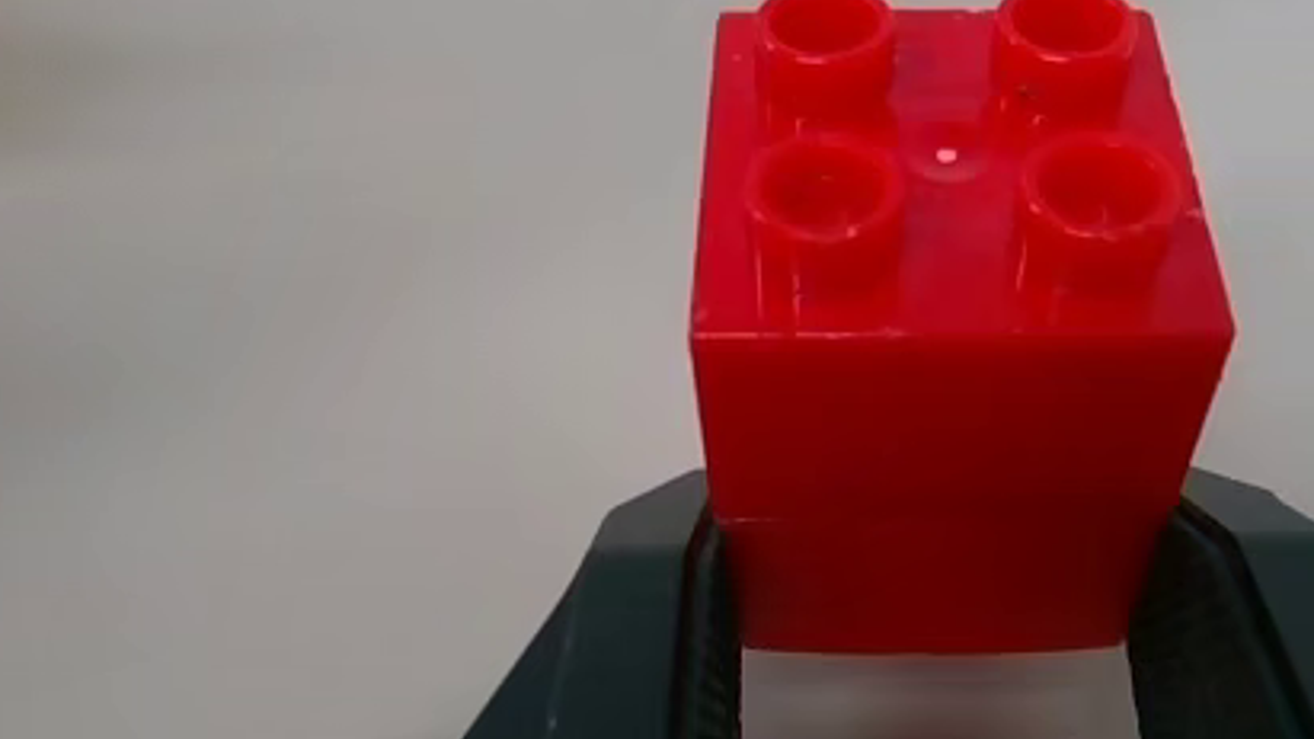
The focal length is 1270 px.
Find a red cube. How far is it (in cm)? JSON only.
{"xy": [954, 363], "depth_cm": 7.3}
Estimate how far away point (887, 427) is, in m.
0.076
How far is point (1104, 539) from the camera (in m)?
0.083
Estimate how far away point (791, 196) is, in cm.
7.5
